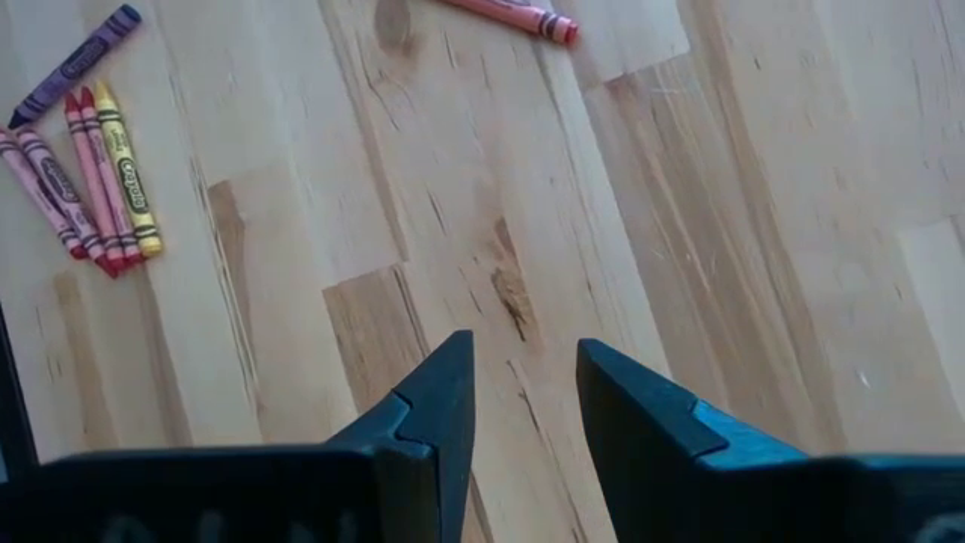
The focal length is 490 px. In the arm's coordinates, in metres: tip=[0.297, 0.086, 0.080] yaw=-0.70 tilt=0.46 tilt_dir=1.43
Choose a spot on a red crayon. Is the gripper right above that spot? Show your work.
Red crayon: pixel (545, 23)
Going straight down, the gripper lands at: (574, 324)
Error right in the picture ≈ -0.010 m
Error up in the picture ≈ 0.119 m
Picture right, in the arm's axes = (cos(yaw), sin(yaw)) = (cos(-0.70), sin(-0.70)) = (0.765, -0.644)
Picture up, in the arm's axes = (-sin(yaw), cos(yaw)) = (0.644, 0.765)
Move = error right × picture right + error up × picture up = -0.010 × (0.765, -0.644) + 0.119 × (0.644, 0.765) = (0.069, 0.097) m
Target = tip + move = (0.297, 0.086) + (0.069, 0.097) = (0.366, 0.183) m
Distance to move = √(0.069² + 0.097²) = 0.119 m
Lined up (within 0.02 m)? 0.119 ≥ 0.02, so no
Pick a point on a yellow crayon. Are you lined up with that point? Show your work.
Yellow crayon: pixel (109, 113)
Going straight down, the gripper lands at: (574, 324)
Error right in the picture ≈ -0.226 m
Error up in the picture ≈ 0.100 m
Picture right, in the arm's axes = (cos(yaw), sin(yaw)) = (cos(-0.70), sin(-0.70)) = (0.765, -0.644)
Picture up, in the arm's axes = (-sin(yaw), cos(yaw)) = (0.644, 0.765)
Move = error right × picture right + error up × picture up = -0.226 × (0.765, -0.644) + 0.100 × (0.644, 0.765) = (-0.108, 0.222) m
Target = tip + move = (0.297, 0.086) + (-0.108, 0.222) = (0.189, 0.308) m
Distance to move = √((-0.108)² + 0.222²) = 0.247 m
Lined up (within 0.02 m)? 0.247 ≥ 0.02, so no
